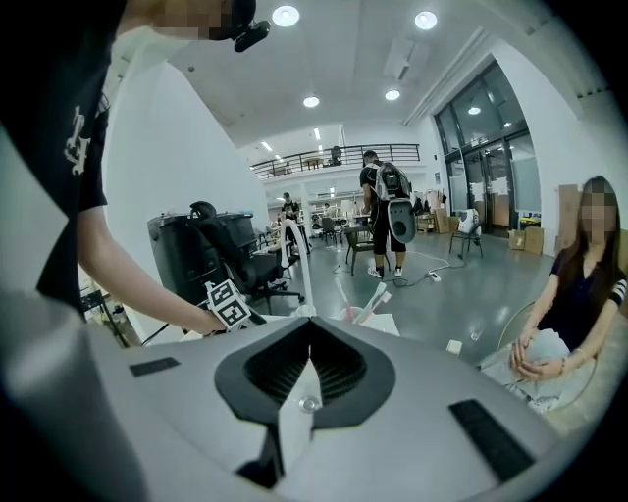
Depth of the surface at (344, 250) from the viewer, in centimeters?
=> 329.1 centimeters
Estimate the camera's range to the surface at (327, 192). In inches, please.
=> 246.0 inches
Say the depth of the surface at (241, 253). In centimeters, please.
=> 102.0 centimeters
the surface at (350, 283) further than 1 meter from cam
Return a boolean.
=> True
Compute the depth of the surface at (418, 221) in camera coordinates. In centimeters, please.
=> 439.2 centimeters
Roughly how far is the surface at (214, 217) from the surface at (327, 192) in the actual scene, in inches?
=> 234.4 inches
